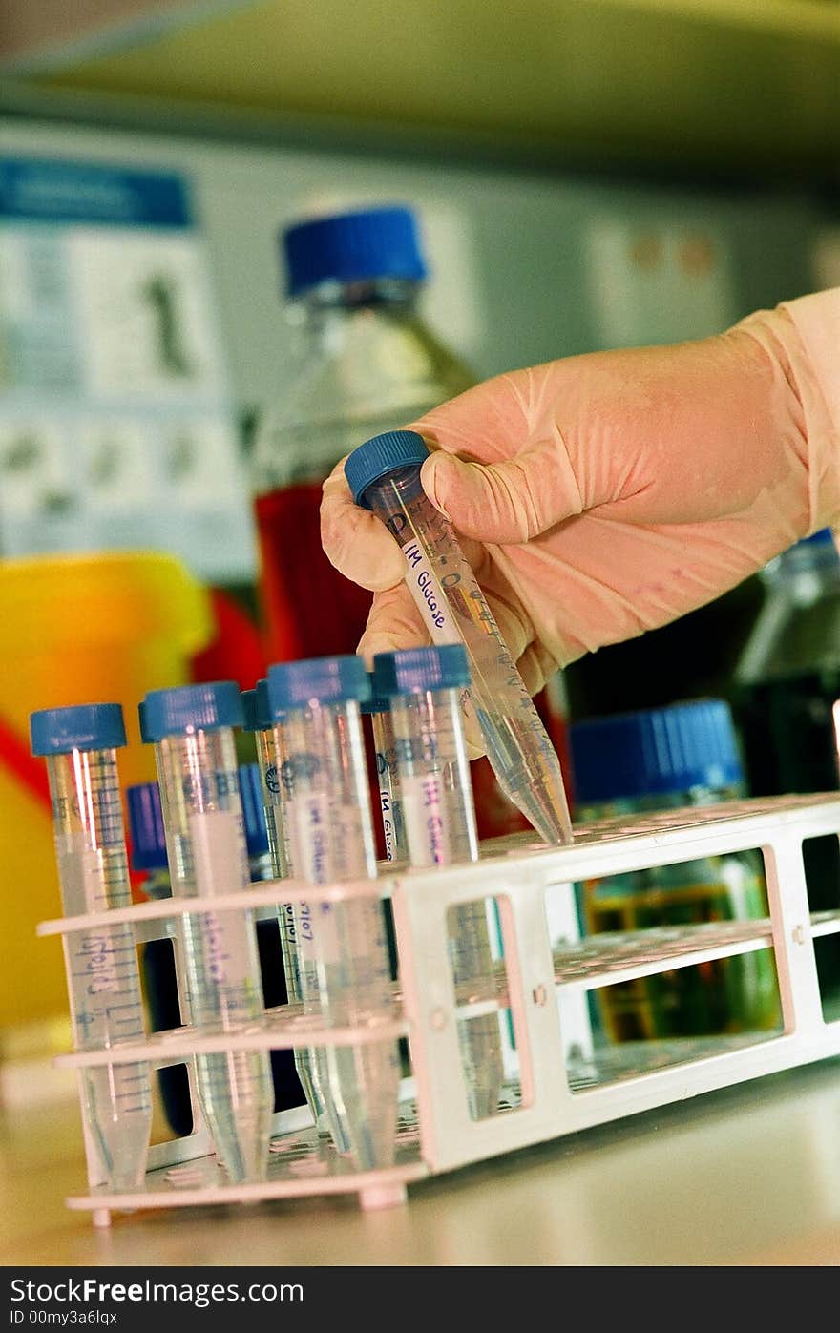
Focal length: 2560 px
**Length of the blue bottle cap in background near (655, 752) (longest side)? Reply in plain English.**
Somewhere around 5.1 cm.

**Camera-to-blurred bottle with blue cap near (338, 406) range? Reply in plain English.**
Depth: 99.9 cm.

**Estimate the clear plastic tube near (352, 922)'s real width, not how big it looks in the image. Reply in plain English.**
Approximately 2.0 cm.

